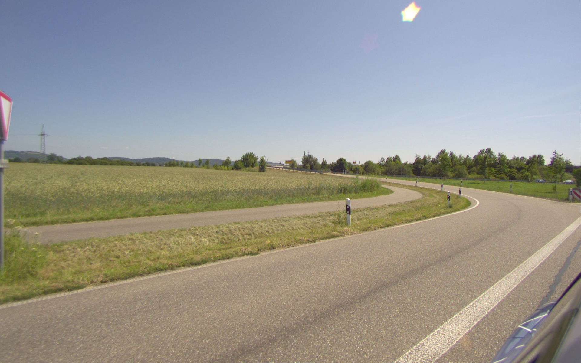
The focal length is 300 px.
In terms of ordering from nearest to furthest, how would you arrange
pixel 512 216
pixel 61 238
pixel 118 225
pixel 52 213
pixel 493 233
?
pixel 61 238 < pixel 493 233 < pixel 118 225 < pixel 52 213 < pixel 512 216

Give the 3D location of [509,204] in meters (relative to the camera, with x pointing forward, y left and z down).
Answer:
(19.48, -14.44, 1.62)

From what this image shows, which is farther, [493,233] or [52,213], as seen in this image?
[52,213]

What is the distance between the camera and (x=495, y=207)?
674 inches

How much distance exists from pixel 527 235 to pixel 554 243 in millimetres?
958

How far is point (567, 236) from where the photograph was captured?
26.7 feet

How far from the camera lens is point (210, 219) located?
420 inches

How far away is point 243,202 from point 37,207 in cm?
792

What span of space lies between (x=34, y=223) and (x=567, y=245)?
14.1m

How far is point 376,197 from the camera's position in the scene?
22240 mm

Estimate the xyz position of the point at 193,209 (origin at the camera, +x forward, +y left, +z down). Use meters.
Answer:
(12.41, 3.86, 1.26)

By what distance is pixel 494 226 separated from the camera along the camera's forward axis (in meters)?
9.77

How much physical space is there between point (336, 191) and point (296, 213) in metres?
9.75

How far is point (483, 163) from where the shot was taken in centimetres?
5285

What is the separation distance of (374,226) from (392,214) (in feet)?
19.5

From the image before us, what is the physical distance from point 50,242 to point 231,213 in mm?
6288

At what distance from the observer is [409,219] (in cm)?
1131

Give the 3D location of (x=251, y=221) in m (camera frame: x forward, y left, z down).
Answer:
(9.91, 1.17, 1.39)

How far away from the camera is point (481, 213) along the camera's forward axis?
45.9ft

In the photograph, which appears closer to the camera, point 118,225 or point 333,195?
point 118,225

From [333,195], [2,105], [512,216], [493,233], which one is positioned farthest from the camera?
[333,195]

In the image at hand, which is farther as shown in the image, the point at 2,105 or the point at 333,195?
the point at 333,195

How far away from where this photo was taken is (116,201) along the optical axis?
12.1m
